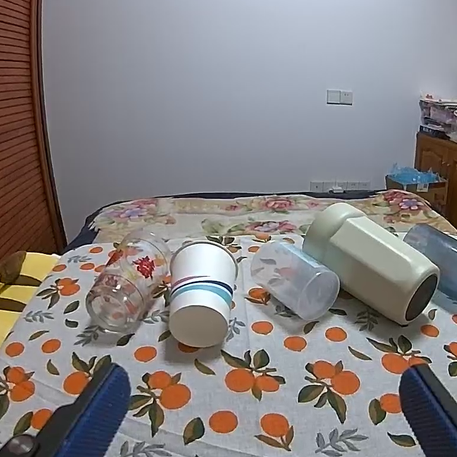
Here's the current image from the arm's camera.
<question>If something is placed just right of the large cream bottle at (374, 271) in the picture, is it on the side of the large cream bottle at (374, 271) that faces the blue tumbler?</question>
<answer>yes</answer>
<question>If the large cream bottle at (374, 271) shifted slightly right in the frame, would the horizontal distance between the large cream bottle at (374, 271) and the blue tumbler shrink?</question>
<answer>yes</answer>
